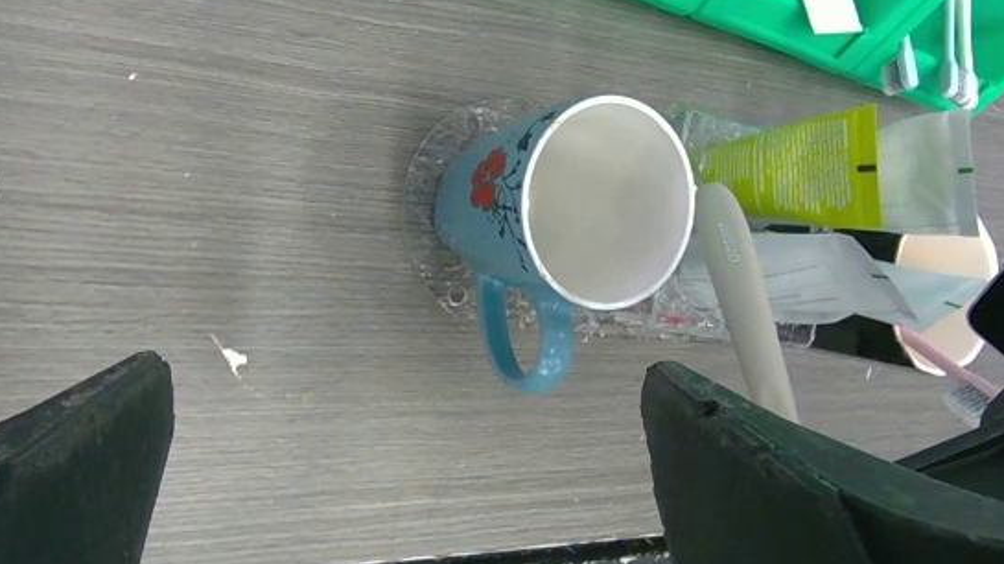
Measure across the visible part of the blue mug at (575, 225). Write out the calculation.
Real span ≈ 8.0 cm
Endpoints: (530, 115), (609, 308)
Span in the image = √((609 − 530)² + (308 − 115)²) = 209 px
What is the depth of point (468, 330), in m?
0.40
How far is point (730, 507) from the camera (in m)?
0.11
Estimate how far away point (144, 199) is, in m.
0.34
